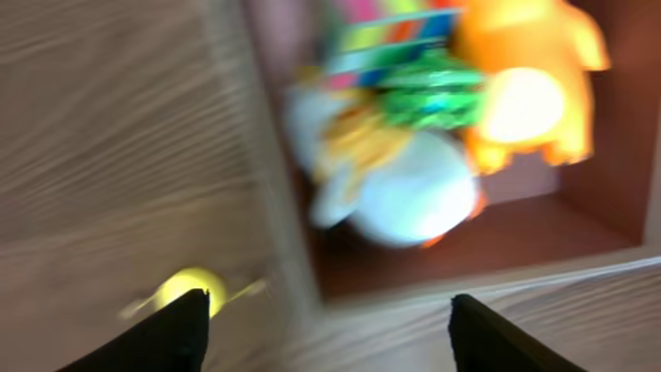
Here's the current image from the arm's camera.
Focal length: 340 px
Give the 3D distance separating the point at (433,323) and the point at (89,55).

34.1 cm

I want to know how far the point at (541,43) is from the point at (215,282).

28.2 cm

what depth is the point at (441,321) at

30.2 cm

Tell me if the point at (105,243) is nearer to the camera than 20 cm.

No

The point at (215,282) is how far from the camera?

28.7 cm

Find how much deeper the point at (297,30) is than the point at (541,43) in this image.

5.3 cm

